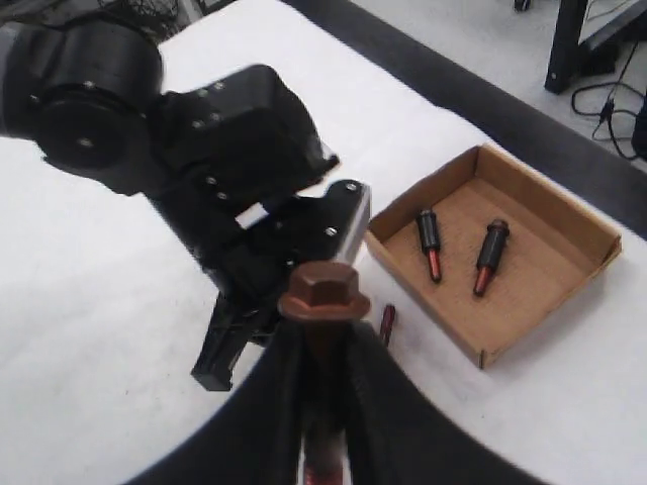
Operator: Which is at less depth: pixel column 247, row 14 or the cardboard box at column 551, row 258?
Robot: the cardboard box at column 551, row 258
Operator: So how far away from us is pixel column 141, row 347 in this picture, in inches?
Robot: 19.2 inches
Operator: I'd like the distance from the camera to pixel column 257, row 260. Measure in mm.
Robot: 311 millimetres
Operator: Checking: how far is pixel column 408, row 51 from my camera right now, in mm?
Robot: 664 millimetres
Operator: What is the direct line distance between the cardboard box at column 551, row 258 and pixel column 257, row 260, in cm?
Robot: 28.4 centimetres
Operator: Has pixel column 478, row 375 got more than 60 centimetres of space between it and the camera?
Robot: no
